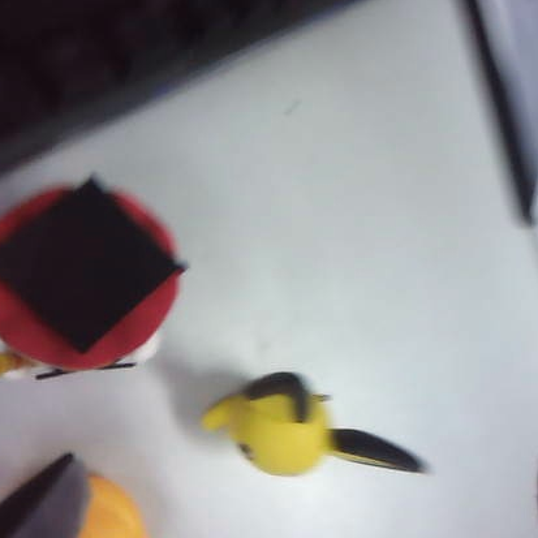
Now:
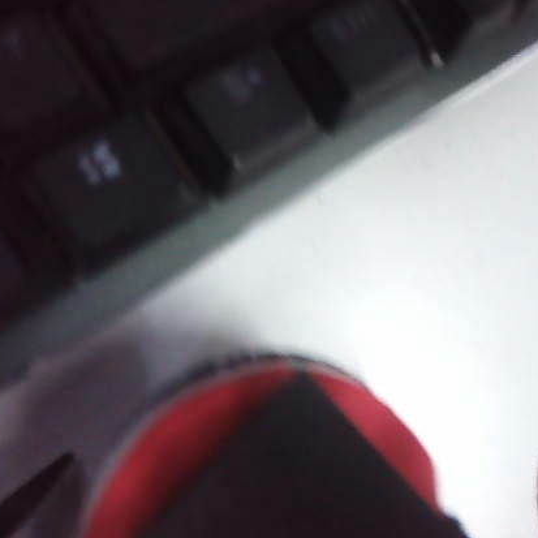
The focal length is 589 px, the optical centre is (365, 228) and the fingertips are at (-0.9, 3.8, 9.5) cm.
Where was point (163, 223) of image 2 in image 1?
[26, 118]
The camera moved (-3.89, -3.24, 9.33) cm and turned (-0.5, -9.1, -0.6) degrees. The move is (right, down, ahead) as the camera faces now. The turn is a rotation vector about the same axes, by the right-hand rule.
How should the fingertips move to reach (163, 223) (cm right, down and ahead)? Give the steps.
Match in image 1: (26, 118)
Lens distortion: small
Corrected for the turn = (26, 118) rotated by (0.5, 9.1, 0.6) degrees = (142, 118)
Disparity in y = 118 - 223 = -105 px
Pixels from centre = 118 - 228 = -110 px
Depth = (focal length · move down - pixels from centre · move ahead) / disparity = (589 · (-3.24) - (-110) · 9.33) / (-105) = (-1908.36 - (-1026.3)) / (-105) = -882.06 / (-105) = 8.4 cm
Right of the camera = (x - centre x) · depth / focal length = (163 - 365) · 8.4 / 589 = -2.9 cm
Down from the camera = (y - centre y) · depth / focal length = (223 - 228) · 8.4 / 589 = -0.1 cm
From the fingertips = (right, down, depth) - fingertips = (-2.9, -0.1, 8.4) - (-0.9, 3.8, 9.5) = (-2.0, -3.9, -1.1) cm
Is that point where the fingertips would close? no
